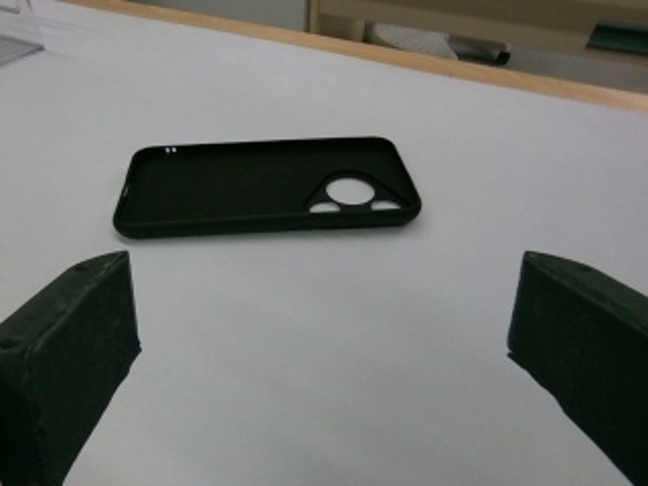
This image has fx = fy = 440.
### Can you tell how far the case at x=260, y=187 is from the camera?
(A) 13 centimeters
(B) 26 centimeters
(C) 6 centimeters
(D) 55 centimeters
(B)

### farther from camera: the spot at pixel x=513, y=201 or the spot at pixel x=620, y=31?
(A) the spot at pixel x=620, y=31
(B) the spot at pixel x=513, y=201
(A)

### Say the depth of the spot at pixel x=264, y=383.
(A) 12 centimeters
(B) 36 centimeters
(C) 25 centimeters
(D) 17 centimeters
(D)

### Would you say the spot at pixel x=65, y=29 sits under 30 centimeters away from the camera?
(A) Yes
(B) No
(B)

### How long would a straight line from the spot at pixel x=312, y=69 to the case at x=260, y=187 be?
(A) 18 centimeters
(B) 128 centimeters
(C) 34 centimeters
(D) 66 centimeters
(A)

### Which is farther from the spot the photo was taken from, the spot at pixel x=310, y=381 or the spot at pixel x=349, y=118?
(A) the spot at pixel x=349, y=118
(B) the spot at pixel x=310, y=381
(A)

